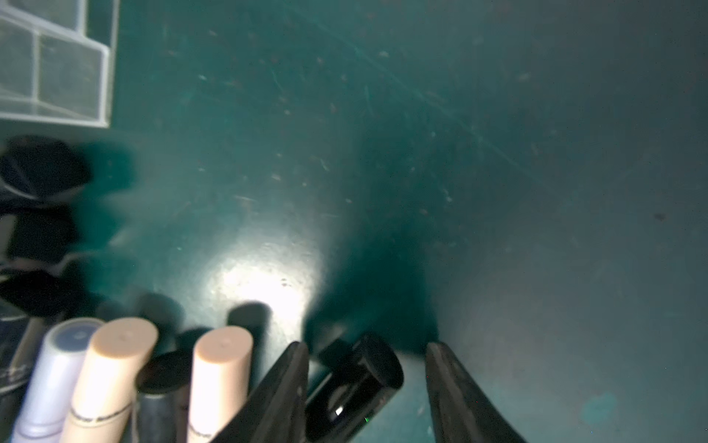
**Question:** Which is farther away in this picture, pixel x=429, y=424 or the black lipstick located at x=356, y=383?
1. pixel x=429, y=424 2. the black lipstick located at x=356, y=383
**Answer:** 1.

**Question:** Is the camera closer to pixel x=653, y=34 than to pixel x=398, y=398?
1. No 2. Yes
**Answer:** 2.

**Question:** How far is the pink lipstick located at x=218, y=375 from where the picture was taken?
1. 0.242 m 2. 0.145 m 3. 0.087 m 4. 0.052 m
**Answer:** 3.

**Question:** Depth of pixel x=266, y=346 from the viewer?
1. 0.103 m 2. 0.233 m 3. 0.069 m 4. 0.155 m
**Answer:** 1.

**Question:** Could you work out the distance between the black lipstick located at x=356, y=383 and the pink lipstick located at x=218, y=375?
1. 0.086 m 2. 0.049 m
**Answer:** 2.

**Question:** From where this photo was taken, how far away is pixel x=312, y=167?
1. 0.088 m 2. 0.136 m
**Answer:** 1.

